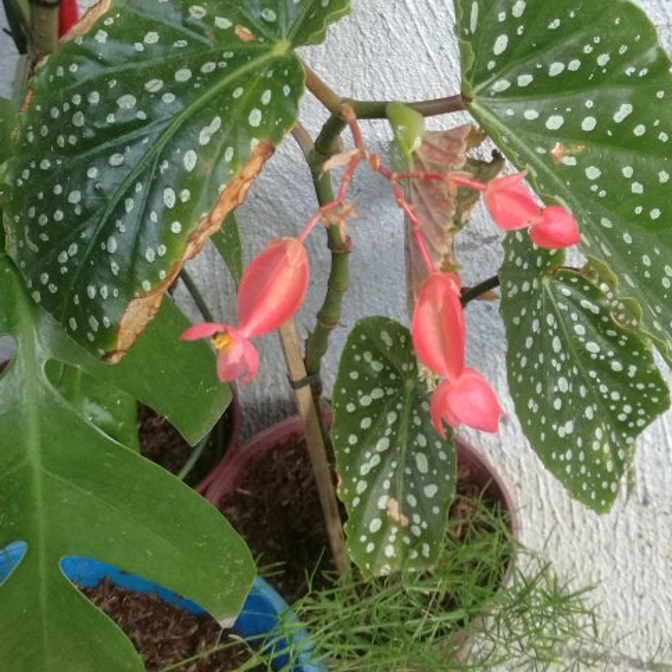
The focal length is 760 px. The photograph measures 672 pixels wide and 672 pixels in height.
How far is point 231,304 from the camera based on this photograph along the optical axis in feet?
3.30

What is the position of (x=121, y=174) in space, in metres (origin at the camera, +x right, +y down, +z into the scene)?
(-0.12, -0.09, 0.42)

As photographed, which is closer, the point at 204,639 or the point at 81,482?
the point at 81,482

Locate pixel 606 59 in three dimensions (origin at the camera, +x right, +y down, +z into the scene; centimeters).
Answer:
(16, -17, 46)

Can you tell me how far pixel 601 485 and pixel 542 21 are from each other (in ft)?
1.29

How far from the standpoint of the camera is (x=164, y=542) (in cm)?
53

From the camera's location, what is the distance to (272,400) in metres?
1.07

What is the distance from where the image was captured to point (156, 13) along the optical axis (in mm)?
425

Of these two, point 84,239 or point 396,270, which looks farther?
point 396,270

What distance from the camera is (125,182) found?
16.6 inches

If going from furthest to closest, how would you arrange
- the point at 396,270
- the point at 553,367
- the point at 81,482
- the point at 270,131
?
the point at 396,270 → the point at 553,367 → the point at 81,482 → the point at 270,131

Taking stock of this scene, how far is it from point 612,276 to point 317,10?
222 millimetres

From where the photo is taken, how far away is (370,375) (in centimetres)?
65

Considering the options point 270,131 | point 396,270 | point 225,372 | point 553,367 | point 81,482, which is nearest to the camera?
point 225,372

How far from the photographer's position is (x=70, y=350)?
0.53 m

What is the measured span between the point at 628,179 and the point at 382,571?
0.40 metres

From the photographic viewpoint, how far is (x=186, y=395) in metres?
0.57

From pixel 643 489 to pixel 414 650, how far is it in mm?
364

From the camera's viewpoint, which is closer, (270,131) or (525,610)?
(270,131)

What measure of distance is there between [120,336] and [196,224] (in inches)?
3.3

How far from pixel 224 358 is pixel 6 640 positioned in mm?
308

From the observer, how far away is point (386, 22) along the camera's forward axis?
0.72 meters

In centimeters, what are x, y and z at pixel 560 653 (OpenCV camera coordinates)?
(27, 38, 93)
